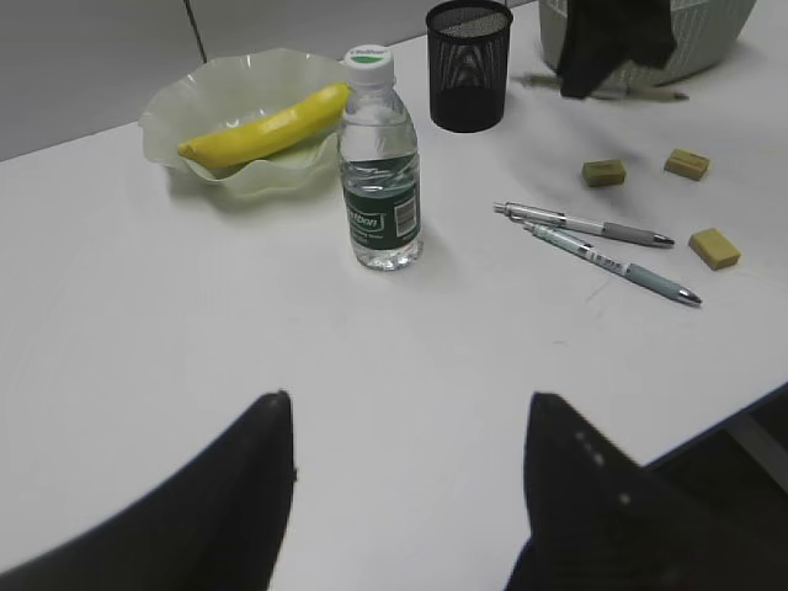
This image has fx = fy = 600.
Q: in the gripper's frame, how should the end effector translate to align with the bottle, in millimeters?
15 to the left and 1 up
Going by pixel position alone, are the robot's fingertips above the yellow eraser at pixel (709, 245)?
no
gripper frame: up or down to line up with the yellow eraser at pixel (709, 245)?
down
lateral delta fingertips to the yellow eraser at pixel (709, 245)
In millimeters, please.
242 to the right
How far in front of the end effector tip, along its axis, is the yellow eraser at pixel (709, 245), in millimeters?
354
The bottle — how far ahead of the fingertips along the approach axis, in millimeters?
319
